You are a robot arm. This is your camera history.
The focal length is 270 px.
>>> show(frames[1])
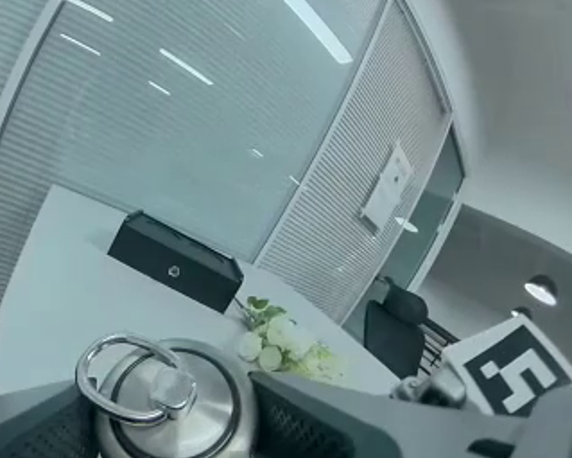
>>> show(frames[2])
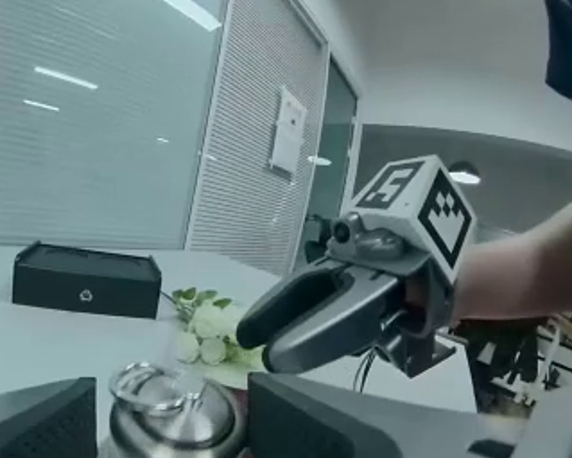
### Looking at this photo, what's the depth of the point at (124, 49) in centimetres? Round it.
71

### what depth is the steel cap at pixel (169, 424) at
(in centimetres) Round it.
7

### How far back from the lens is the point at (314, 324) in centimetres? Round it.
18

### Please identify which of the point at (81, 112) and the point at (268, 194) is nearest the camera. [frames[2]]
point at (81, 112)

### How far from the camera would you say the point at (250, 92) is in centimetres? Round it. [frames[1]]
94

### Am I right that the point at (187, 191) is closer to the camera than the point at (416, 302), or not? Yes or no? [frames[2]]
No

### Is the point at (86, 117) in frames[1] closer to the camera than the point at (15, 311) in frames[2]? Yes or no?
No

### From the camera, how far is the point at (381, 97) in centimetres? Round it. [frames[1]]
144

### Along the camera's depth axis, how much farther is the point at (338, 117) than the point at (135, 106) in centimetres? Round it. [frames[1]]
55

